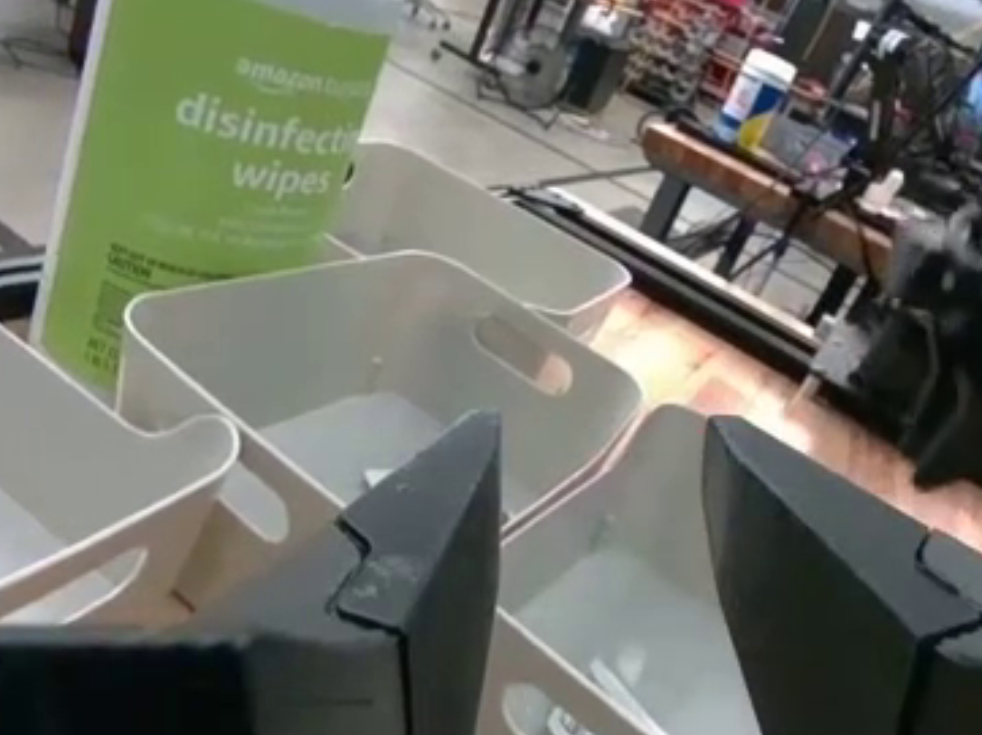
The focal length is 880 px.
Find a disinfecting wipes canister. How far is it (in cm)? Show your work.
Pixel: (248, 9)
Opposite edges: (76, 102), (342, 178)
Apparent size = √((342 − 76)² + (178 − 102)²) = 277 px
Actual size ≈ 10.0 cm
Distance from the camera = focal length × actual size ÷ apparent size = 880 × 10.0 ÷ 277 = 31.8 cm
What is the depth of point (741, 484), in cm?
9.1
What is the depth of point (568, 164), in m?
4.189
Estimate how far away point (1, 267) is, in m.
0.391
